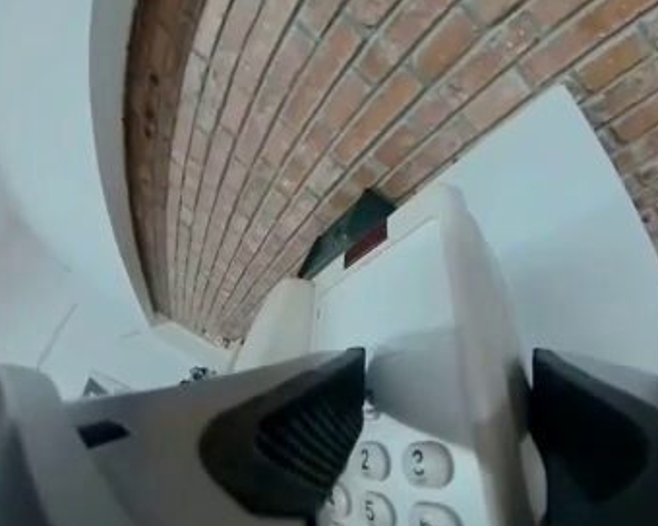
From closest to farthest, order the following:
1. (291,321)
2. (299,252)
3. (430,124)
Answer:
(291,321) < (430,124) < (299,252)

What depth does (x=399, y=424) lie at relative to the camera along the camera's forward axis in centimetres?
9.6

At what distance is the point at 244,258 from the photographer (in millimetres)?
1088

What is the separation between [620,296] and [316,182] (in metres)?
0.60

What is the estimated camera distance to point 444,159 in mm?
459

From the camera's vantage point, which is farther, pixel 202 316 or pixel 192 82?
pixel 202 316

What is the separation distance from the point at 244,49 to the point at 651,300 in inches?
25.39

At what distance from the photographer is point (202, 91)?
1.917 feet

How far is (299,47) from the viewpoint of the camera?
0.42 meters

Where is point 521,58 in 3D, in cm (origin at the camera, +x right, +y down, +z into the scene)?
(24.1, -27.7, 27.2)

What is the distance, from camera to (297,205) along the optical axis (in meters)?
0.74

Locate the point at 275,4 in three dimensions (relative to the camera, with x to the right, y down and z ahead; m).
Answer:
(-0.118, -0.390, 0.376)

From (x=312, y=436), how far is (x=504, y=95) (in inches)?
17.82

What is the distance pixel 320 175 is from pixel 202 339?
2.38 metres

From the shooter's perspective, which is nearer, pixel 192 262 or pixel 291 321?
pixel 291 321

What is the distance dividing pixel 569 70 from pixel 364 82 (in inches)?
12.48

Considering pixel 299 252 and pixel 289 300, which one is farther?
pixel 299 252

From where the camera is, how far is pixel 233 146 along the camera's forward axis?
669 millimetres

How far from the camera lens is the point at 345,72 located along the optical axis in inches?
16.39

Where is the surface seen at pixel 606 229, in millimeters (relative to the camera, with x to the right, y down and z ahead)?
(201, -18, 150)

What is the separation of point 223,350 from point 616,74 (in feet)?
9.18

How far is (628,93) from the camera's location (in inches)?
8.59

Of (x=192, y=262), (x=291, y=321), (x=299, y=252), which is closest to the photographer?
(x=291, y=321)
